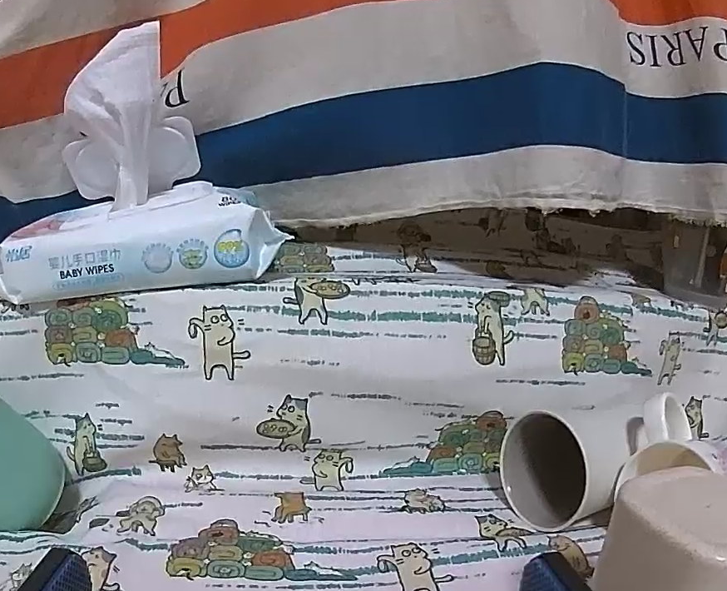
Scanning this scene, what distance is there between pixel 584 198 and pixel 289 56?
0.25 metres

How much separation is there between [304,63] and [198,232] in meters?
0.17

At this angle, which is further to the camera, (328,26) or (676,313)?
(676,313)

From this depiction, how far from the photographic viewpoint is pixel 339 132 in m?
0.40

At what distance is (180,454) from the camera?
34.2 centimetres

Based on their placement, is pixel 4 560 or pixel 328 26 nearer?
pixel 4 560

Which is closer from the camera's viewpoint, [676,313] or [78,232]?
[78,232]

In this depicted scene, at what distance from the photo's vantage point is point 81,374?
32.7 centimetres

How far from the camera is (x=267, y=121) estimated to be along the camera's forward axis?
0.40 m

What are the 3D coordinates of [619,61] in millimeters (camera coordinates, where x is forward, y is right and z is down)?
(379, 227, -217)

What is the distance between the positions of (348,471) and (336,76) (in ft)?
1.02

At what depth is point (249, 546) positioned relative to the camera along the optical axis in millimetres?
274

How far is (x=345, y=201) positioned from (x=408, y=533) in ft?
0.87

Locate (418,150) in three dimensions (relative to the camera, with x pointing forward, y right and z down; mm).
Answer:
(401, 46, -118)

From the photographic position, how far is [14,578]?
21.4cm

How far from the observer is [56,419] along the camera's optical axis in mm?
328

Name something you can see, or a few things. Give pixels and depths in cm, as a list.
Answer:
- beige square cup (692, 570): 11.7 cm
- white mug (555, 470): 35.0 cm
- striped cloth (305, 17): 37.1 cm

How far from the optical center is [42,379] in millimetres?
323
